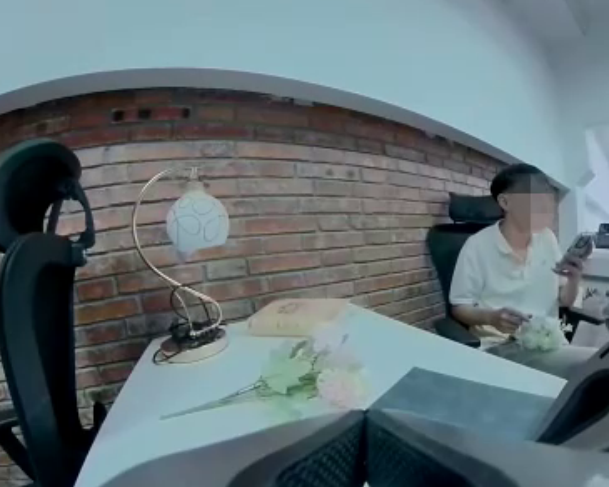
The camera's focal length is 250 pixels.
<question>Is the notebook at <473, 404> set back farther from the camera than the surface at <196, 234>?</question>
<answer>no</answer>
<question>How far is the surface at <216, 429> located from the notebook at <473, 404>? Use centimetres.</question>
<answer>32.1 centimetres or so.</answer>
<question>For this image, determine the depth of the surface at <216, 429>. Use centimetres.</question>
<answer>Depth: 25.8 centimetres.</answer>
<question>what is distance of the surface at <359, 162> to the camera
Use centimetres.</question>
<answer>Somewhere near 91.9 centimetres.</answer>
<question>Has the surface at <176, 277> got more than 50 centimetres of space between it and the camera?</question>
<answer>yes</answer>
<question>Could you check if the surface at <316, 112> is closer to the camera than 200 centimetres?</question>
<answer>yes</answer>
